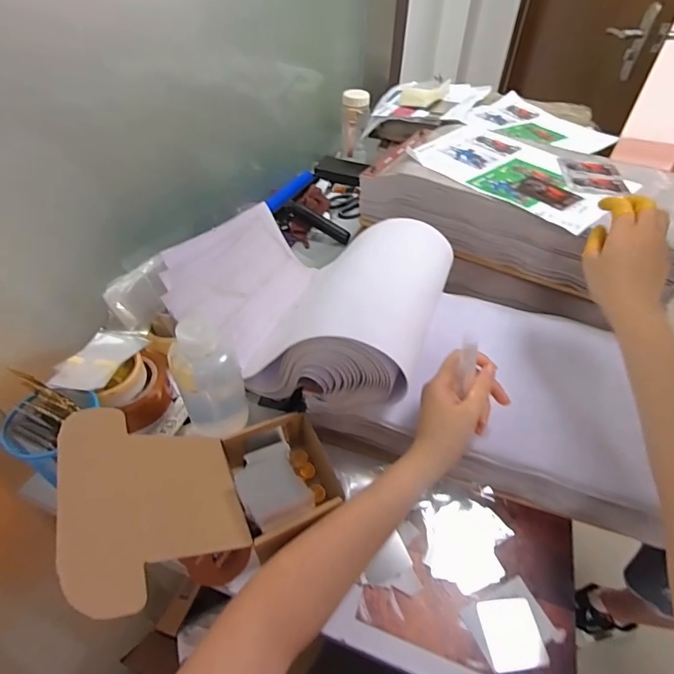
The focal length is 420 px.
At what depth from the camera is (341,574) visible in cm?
39.8

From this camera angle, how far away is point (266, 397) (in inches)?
22.96

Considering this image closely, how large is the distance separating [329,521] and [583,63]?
73.60 inches

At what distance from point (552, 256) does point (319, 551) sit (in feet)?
1.624

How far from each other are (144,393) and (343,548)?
1.047 ft

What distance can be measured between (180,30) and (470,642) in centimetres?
135.9

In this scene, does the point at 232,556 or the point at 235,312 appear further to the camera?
the point at 235,312

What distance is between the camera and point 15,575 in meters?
0.585

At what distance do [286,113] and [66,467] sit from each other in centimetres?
100.7

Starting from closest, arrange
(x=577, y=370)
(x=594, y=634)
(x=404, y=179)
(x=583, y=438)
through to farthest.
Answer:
1. (x=583, y=438)
2. (x=577, y=370)
3. (x=404, y=179)
4. (x=594, y=634)

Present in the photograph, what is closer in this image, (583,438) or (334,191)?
(583,438)

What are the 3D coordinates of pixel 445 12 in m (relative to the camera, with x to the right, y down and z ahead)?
(0.428, -1.281, 1.671)

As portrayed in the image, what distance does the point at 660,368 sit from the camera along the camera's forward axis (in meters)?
0.387

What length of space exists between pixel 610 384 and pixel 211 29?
125.2cm

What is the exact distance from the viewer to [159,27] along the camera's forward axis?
1025 mm

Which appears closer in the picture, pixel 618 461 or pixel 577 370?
pixel 618 461

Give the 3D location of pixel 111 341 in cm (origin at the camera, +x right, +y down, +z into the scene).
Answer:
(-30.1, 0.7, 56.4)

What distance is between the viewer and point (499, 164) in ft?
2.239

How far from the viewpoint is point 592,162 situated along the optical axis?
69.2cm

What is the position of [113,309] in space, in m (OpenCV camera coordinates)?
(-0.296, -0.037, 0.560)

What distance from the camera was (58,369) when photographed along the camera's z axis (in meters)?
0.496

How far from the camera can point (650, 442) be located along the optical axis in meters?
0.376

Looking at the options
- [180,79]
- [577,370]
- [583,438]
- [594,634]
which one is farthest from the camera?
[180,79]
